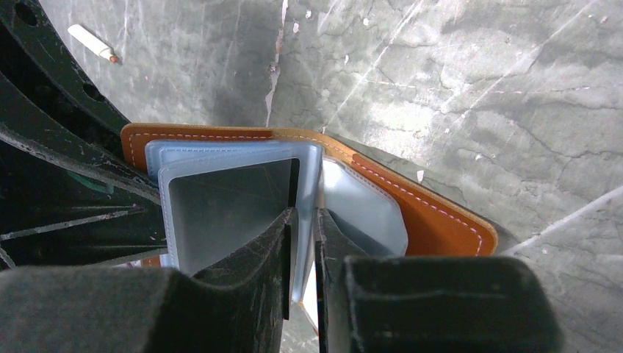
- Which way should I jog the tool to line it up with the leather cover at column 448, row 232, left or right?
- right
